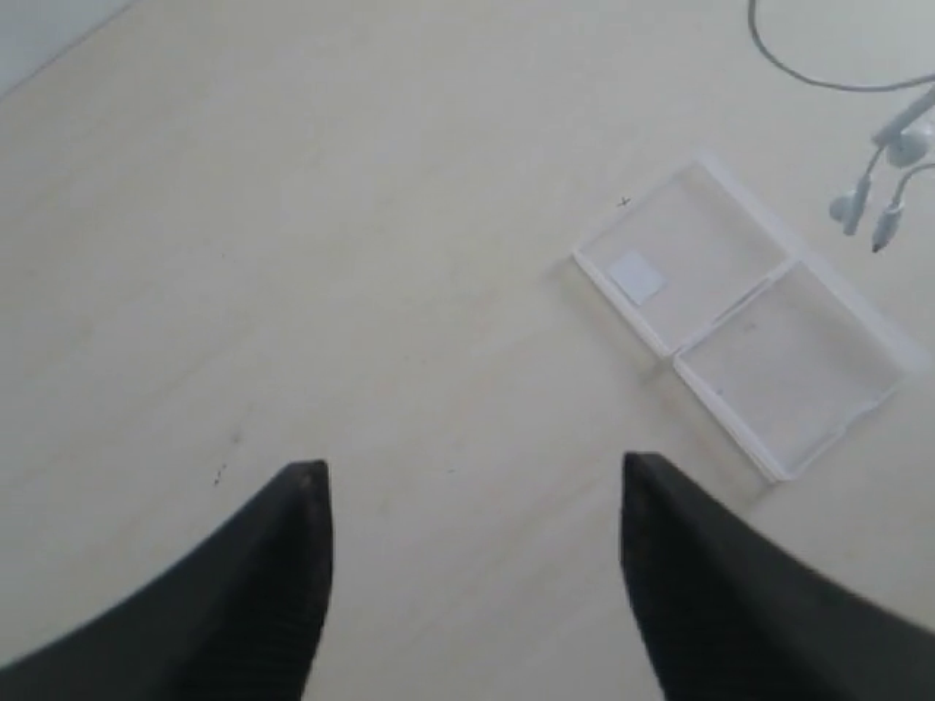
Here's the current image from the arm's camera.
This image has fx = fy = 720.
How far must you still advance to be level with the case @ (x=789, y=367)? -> around 29.9 centimetres
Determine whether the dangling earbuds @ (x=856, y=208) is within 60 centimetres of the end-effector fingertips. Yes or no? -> yes
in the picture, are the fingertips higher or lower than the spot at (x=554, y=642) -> higher
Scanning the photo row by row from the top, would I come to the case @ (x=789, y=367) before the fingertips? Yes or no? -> yes
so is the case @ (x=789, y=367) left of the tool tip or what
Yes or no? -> no
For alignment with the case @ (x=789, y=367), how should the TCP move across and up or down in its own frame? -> 19.5 centimetres right, 11.0 centimetres down
